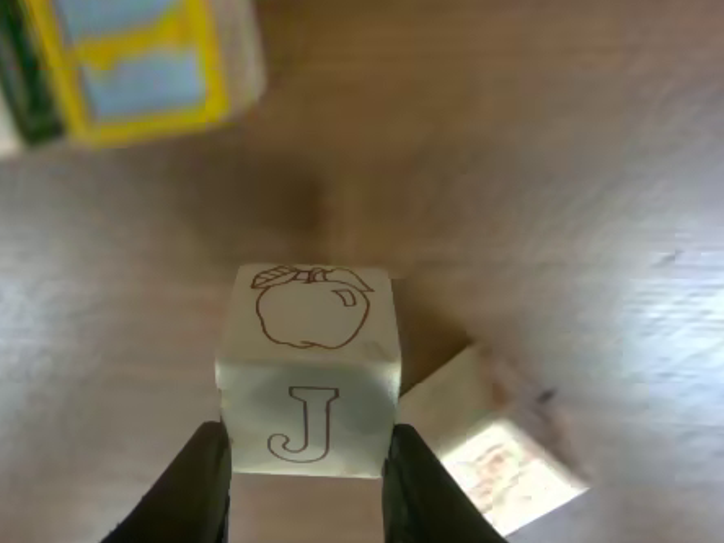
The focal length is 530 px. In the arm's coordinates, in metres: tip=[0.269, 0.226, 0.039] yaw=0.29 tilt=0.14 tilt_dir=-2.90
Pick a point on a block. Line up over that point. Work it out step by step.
Block: pixel (307, 357)
Spot straight below the gripper: (304, 451)
Offset right in the image ≈ 0.001 m
Offset up in the image ≈ 0.023 m
Image right, in the arm's axes = (cos(yaw), sin(yaw)) = (cos(0.29), sin(0.29)) = (0.958, 0.286)
Image up, in the arm's axes = (-sin(yaw), cos(yaw)) = (-0.286, 0.958)
Move = offset right * image right + offset up * image up = 0.001 * (0.958, 0.286) + 0.023 * (-0.286, 0.958) = (-0.006, 0.022) m
Goal = tip + move = (0.269, 0.226) + (-0.006, 0.022) = (0.263, 0.248) m
Distance to move = sqrt((-0.006)^2 + 0.022^2) = 0.023 m
Already lined up (within 0.02 m)? 0.023 >= 0.02, so no
